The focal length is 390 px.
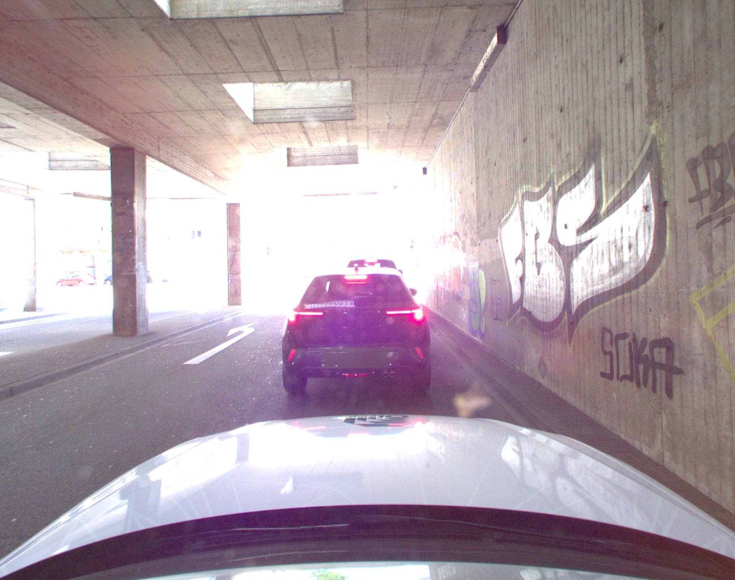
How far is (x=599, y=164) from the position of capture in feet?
11.1

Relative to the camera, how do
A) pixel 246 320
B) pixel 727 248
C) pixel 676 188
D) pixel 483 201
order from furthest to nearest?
pixel 246 320, pixel 483 201, pixel 676 188, pixel 727 248

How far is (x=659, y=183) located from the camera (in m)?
2.70

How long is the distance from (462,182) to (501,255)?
9.66 feet

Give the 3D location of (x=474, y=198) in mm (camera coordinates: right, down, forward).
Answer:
(2064, -1759, 7474)

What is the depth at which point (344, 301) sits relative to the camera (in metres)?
4.48

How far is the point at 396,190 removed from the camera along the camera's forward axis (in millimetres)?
16379

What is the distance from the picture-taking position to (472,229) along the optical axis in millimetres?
7693

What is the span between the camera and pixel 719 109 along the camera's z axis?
2.21 m

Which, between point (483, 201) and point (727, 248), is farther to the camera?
point (483, 201)

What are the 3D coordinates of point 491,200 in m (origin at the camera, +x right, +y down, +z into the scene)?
(2.07, -1.49, 6.47)

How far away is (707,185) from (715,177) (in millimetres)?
69

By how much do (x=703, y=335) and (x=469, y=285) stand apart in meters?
5.67

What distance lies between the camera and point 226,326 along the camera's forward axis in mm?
10440

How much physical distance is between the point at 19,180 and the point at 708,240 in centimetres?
1904

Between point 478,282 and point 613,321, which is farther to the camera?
point 478,282

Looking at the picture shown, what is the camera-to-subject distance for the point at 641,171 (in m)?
2.86

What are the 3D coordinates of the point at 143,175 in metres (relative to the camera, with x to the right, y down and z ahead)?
(-5.03, -2.56, 8.77)

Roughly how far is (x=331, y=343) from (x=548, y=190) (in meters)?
2.99

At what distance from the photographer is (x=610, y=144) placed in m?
3.21

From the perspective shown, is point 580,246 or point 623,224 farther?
point 580,246

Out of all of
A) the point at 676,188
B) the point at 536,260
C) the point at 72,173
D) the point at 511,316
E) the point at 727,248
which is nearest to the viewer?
the point at 727,248

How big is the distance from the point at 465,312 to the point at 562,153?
4.84 m
